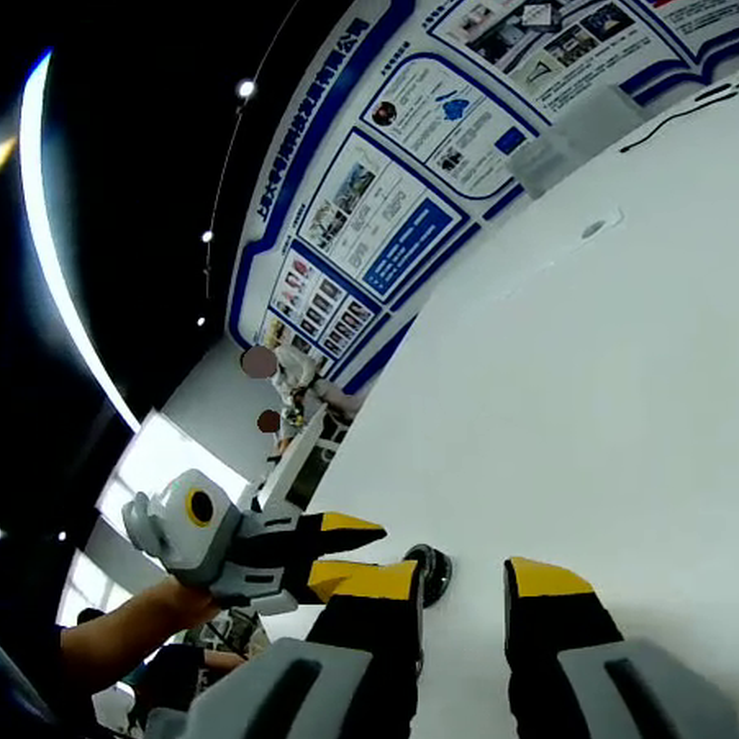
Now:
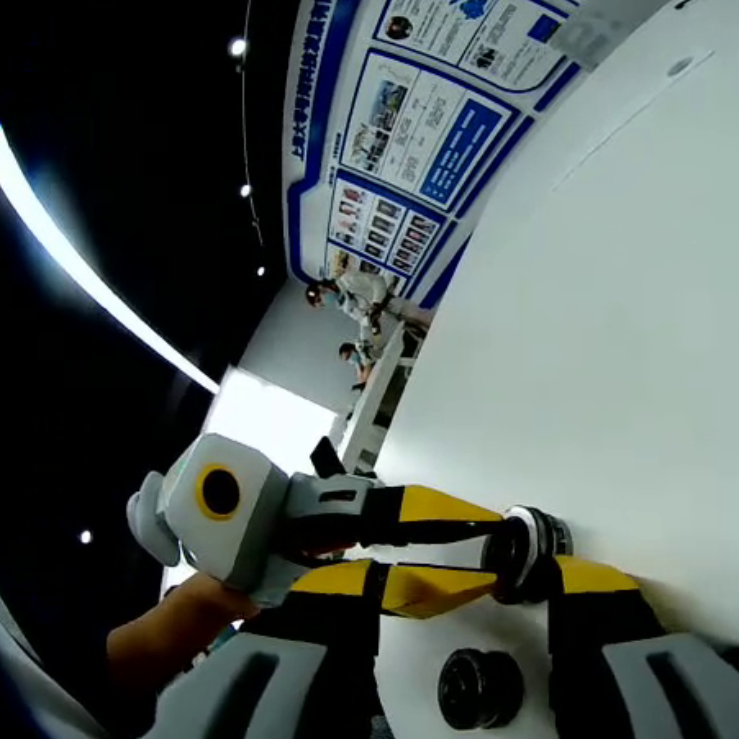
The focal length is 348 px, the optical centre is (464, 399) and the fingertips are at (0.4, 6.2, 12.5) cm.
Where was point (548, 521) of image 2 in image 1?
[442, 553]
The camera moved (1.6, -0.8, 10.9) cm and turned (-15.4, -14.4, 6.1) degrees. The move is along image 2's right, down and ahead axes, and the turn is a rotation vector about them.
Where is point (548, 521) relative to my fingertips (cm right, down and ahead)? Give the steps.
Same point in image 1: (442, 553)
Lens distortion: too large to triangulate
Estimated depth ≈ 13.1 cm
Right of the camera ≈ 3.4 cm
Down from the camera ≈ 4.9 cm
Offset = (right, down, depth) − fingertips = (3.4, 4.9, 13.1) − (0.4, 6.2, 12.5) = (3.0, -1.3, 0.6) cm
If I closed now, would that point be between the fingertips? maybe
